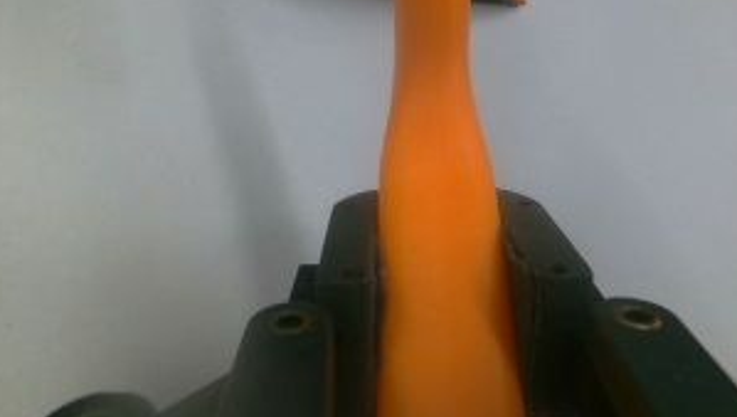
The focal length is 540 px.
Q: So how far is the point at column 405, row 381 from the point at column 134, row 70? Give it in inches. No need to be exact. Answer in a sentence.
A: The distance from the point at column 405, row 381 to the point at column 134, row 70 is 7 inches.
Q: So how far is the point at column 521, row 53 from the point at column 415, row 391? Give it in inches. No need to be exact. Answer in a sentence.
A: The distance from the point at column 521, row 53 to the point at column 415, row 391 is 8 inches.
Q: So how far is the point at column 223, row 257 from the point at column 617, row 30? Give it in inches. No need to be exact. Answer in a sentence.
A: The distance from the point at column 223, row 257 to the point at column 617, row 30 is 9 inches.
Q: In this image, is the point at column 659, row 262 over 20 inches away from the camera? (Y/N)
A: N
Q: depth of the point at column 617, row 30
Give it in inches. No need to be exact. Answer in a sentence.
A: The estimated depth of the point at column 617, row 30 from the camera is 11 inches.
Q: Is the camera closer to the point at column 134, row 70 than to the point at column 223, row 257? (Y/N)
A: N
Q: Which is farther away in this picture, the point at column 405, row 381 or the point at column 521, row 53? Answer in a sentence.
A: Checking the point at column 405, row 381 against the point at column 521, row 53, the farther from the camera turns out to be the point at column 521, row 53.
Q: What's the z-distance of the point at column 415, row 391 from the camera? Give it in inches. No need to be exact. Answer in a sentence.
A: In this image, the depth of the point at column 415, row 391 is roughly 3 inches.
